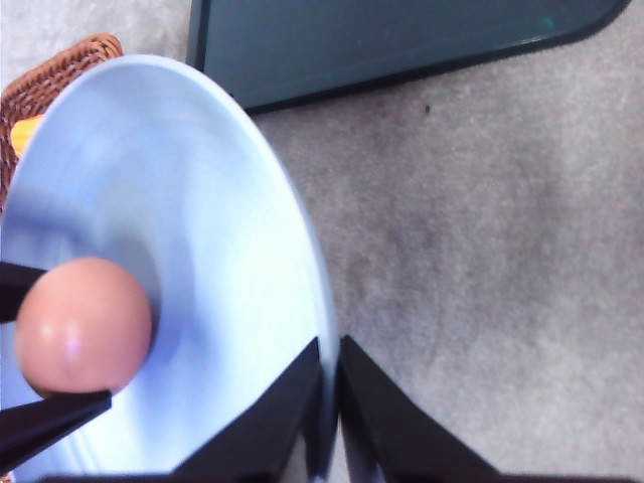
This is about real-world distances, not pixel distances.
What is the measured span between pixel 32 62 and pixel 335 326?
581mm

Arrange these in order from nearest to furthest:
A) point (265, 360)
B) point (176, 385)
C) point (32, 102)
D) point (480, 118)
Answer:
point (265, 360) < point (176, 385) < point (480, 118) < point (32, 102)

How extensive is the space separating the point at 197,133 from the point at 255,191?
3.2 cm

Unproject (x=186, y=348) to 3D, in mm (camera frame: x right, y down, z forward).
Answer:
(-54, 41, 172)

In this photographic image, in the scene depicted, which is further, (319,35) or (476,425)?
(319,35)

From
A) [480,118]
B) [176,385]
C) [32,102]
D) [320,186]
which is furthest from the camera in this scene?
[32,102]

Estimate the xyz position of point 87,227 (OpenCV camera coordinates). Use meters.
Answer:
(-0.106, -0.005, 0.200)

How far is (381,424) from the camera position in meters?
0.08

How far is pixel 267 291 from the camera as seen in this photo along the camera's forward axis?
0.15 metres

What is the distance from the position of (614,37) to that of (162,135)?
0.17m

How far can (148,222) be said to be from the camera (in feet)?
0.60

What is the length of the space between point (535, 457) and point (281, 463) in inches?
5.63

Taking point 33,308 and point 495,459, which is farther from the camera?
point 495,459

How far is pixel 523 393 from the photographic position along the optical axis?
17.6cm

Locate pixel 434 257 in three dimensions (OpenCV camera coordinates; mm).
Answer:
(46, 7, 204)

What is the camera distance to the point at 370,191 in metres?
0.23

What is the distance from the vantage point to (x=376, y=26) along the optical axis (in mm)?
234

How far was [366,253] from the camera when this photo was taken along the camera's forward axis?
22.5 cm

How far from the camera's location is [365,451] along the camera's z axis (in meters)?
0.08

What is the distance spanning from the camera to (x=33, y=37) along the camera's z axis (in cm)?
52.9

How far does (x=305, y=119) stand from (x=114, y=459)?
18.8 cm

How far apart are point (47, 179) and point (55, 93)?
200mm

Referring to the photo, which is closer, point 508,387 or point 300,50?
point 508,387
